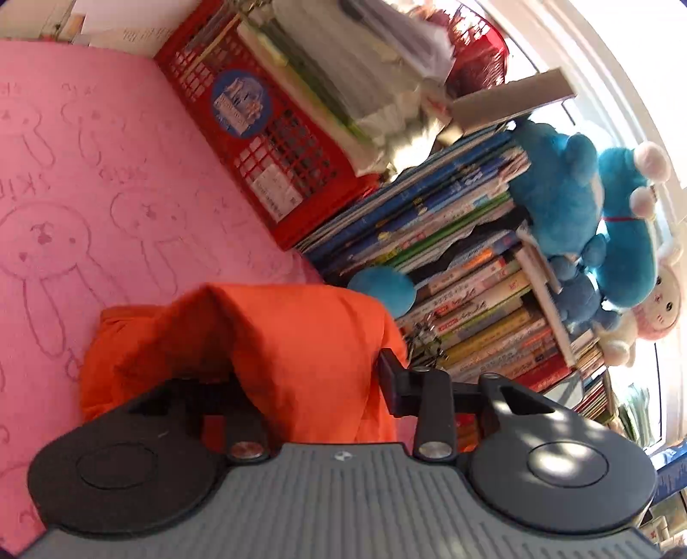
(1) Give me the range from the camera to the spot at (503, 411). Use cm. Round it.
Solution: 7 cm
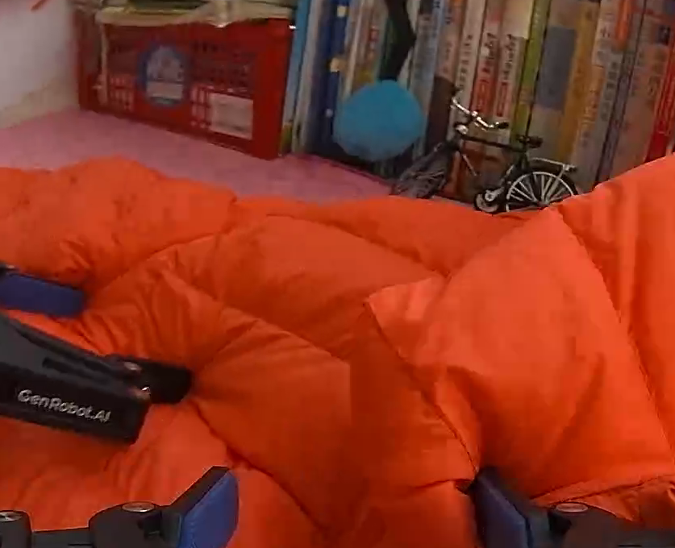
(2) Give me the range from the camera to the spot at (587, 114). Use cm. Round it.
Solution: 47 cm
